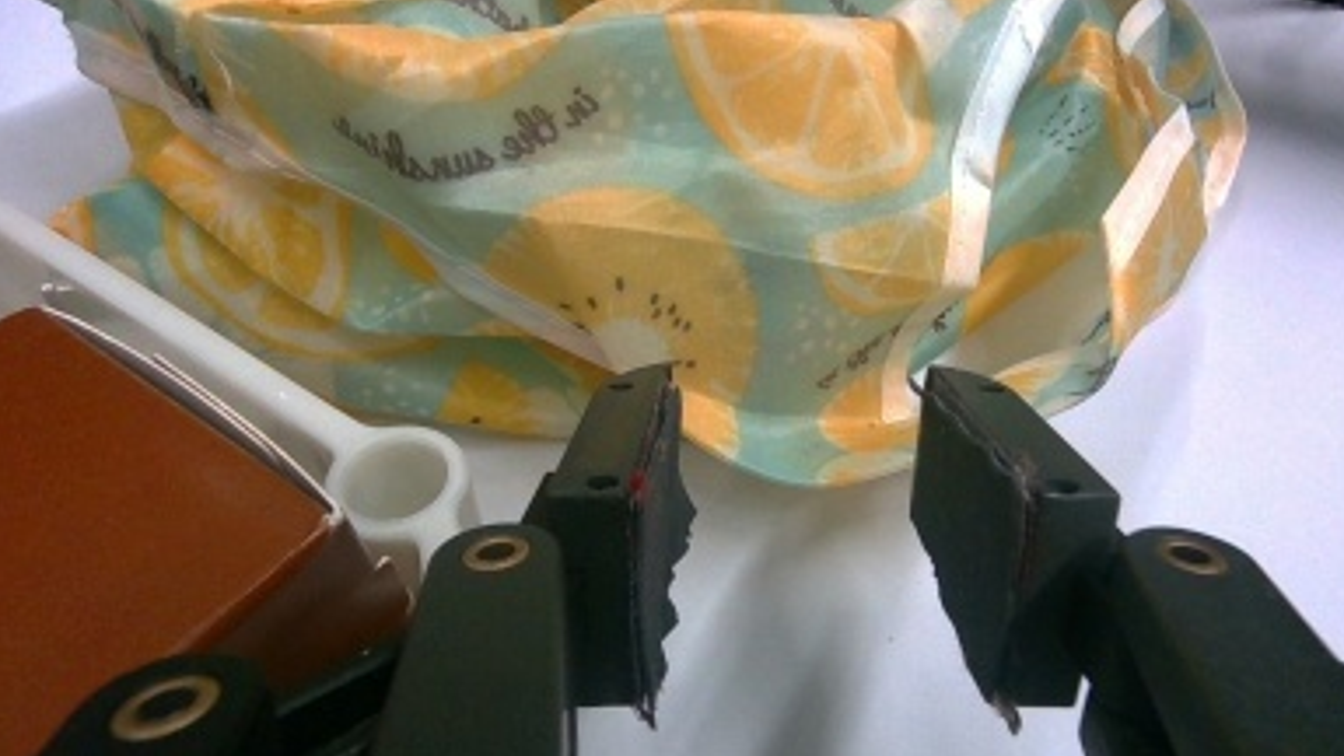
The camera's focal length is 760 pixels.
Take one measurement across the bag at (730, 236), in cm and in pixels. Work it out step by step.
Real span: about 18.2 cm
Endpoints: (68, 236), (1205, 236)
Span in pixels = 1205 - 68 = 1137 px
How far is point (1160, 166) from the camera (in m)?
0.115
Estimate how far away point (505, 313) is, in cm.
9.5
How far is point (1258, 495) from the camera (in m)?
0.149
